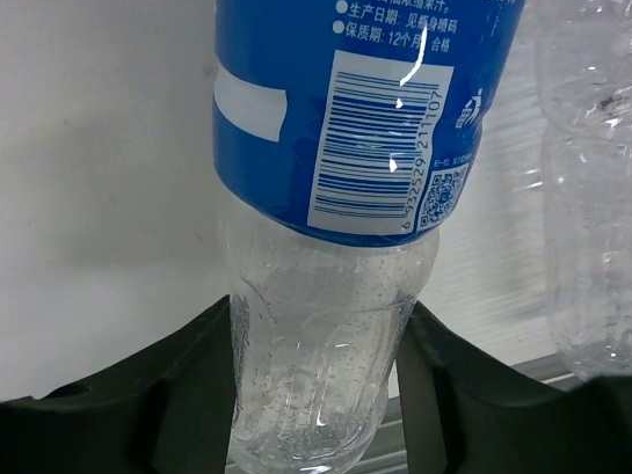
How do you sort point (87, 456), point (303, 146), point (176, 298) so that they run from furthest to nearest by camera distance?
point (176, 298) > point (303, 146) > point (87, 456)

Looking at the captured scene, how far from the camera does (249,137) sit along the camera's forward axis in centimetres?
9.0

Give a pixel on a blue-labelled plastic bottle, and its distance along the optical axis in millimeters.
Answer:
[344,154], 85 millimeters

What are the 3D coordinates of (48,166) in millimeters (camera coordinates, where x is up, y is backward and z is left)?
(22, -146, 84)

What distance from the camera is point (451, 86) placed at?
0.08 metres

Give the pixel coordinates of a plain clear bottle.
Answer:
[623,202]

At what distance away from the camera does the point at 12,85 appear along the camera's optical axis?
13.4 centimetres

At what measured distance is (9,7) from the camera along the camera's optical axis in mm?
125

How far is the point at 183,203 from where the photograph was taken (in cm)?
15.6

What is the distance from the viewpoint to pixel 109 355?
18.7 centimetres

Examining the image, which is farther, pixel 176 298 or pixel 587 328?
pixel 587 328

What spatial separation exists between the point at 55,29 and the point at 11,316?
10.8cm

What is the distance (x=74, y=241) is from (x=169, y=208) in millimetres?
36

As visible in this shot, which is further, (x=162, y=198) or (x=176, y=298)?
(x=176, y=298)

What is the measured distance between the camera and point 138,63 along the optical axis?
133 millimetres

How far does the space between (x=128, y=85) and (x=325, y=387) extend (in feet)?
0.34

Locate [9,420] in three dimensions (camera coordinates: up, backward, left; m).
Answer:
(-0.015, -0.038, 0.025)

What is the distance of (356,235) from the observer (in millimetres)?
95

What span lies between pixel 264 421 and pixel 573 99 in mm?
140
